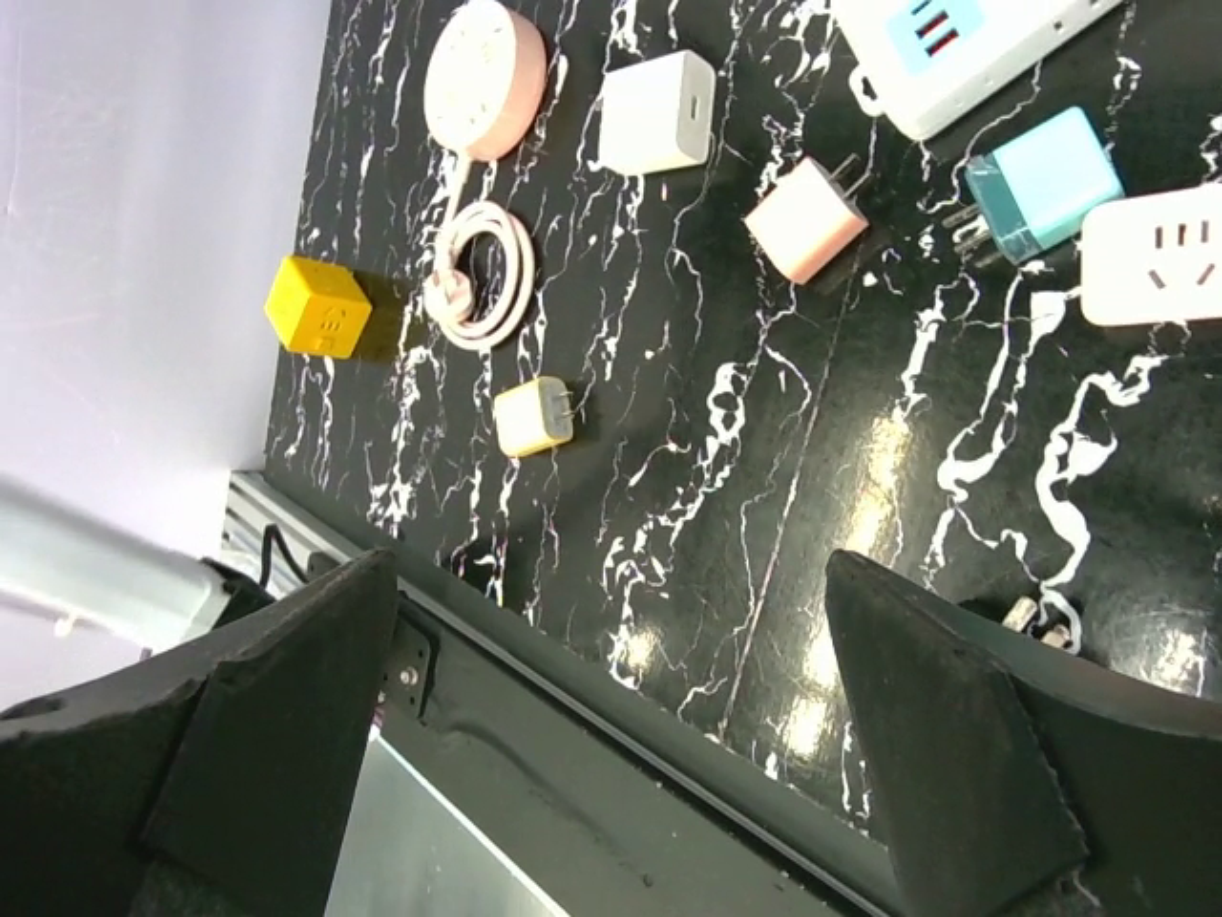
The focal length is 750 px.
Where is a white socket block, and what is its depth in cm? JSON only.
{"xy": [1156, 258], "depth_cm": 26.0}
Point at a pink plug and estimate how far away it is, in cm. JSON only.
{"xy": [806, 218], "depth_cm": 35.1}
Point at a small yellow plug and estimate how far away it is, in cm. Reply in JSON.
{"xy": [531, 413], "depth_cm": 47.3}
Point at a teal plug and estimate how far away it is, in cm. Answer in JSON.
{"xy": [1041, 182], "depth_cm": 28.6}
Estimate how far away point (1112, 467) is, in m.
0.293
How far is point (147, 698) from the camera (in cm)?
7.7
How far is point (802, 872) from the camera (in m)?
0.382
